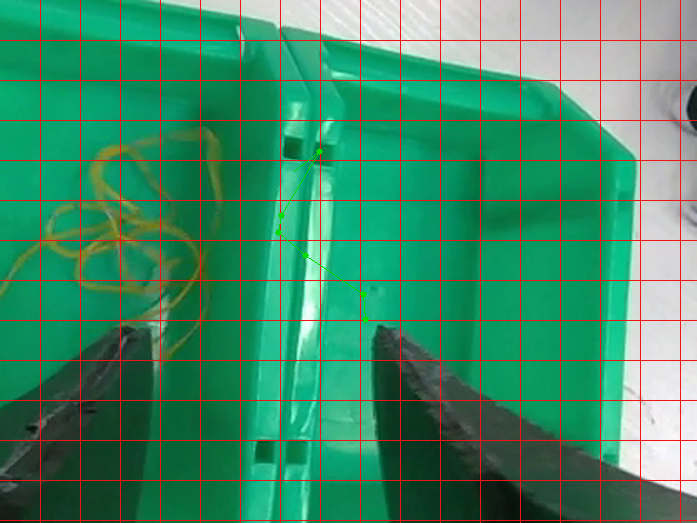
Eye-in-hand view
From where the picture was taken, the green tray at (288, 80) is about 240 mm away.
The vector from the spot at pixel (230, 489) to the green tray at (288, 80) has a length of 124 mm.
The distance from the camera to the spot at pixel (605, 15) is 382 mm.
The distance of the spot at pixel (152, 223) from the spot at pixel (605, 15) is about 238 mm.
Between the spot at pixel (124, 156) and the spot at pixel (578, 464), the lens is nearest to the spot at pixel (578, 464).
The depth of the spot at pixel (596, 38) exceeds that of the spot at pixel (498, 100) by 73 mm.
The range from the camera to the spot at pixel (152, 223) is 290 mm.
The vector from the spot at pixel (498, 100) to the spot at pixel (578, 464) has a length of 237 mm.
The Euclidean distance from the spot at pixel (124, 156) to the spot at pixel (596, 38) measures 229 mm.
